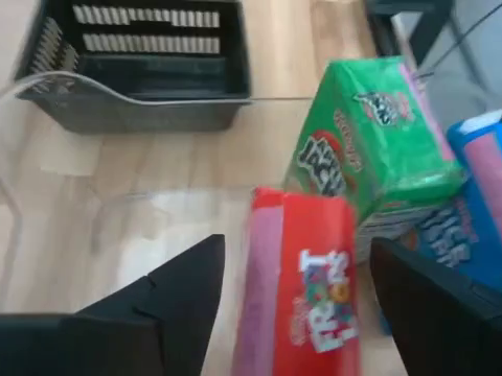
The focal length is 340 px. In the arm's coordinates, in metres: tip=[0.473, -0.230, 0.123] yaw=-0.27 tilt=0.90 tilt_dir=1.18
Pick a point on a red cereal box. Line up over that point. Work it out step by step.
Red cereal box: pixel (299, 325)
Spot straight below the gripper: (305, 247)
Error right in the image ≈ -0.003 m
Error up in the image ≈ -0.024 m
Image right, in the arm's axes = (cos(yaw), sin(yaw)) = (cos(-0.27), sin(-0.27)) = (0.964, -0.267)
Image up, in the arm's axes = (-sin(yaw), cos(yaw)) = (0.267, 0.964)
Move = error right * image right + error up * image up = -0.003 * (0.964, -0.267) + (-0.024) * (0.267, 0.964) = (-0.009, -0.022) m
Target = tip + move = (0.473, -0.230) + (-0.009, -0.022) = (0.464, -0.252) m
Distance to move = sqrt((-0.009)^2 + (-0.022)^2) = 0.024 m
Lined up already (within 0.02 m)? 0.024 >= 0.02, so no
